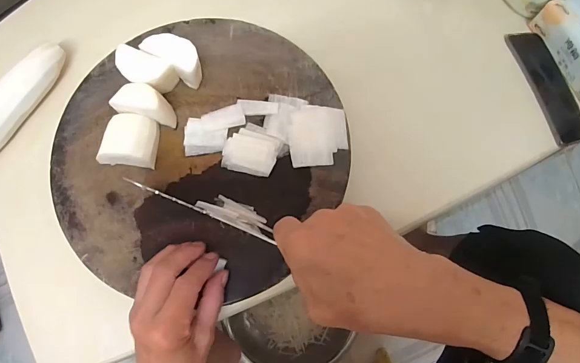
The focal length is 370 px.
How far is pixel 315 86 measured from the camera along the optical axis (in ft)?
1.198

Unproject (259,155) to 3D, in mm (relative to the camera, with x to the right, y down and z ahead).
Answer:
(-26, -23, 329)

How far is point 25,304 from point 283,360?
0.567 m

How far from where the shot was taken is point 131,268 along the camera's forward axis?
0.321m

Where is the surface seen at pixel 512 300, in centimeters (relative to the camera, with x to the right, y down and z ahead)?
(15.0, 6.5, 20.4)

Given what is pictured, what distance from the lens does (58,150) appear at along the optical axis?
353mm

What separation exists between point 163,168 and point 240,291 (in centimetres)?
13.9

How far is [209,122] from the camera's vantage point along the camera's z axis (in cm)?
34.9

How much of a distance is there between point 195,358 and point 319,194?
178 millimetres

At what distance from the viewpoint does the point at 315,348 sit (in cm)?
78.2

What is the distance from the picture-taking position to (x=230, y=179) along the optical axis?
13.49 inches

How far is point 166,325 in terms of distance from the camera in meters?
0.243

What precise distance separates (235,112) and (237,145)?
0.039m

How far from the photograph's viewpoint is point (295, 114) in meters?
0.341

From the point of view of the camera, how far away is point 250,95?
0.365 metres

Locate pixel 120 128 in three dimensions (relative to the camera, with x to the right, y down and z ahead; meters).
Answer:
(-0.159, -0.057, 0.332)

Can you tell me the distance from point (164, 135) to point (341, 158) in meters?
0.171
